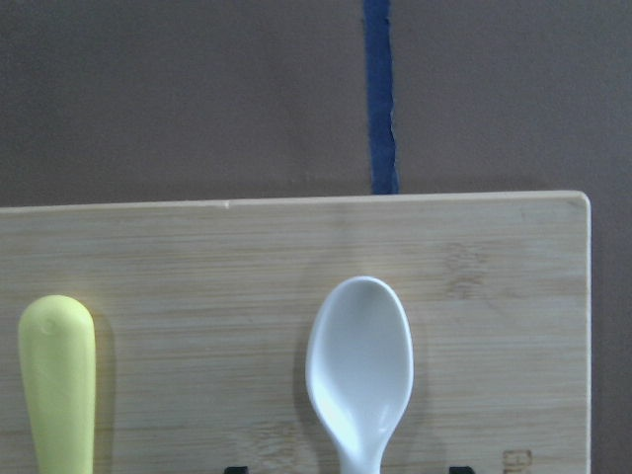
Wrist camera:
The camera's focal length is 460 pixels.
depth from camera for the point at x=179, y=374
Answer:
5.8 in.
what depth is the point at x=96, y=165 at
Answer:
6.3 in.
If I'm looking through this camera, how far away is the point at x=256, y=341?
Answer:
5.9 in.
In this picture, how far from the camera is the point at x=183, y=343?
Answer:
5.8 in.
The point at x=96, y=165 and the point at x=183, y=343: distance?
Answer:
2.7 in.
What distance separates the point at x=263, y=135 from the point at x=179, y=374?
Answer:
3.4 in.
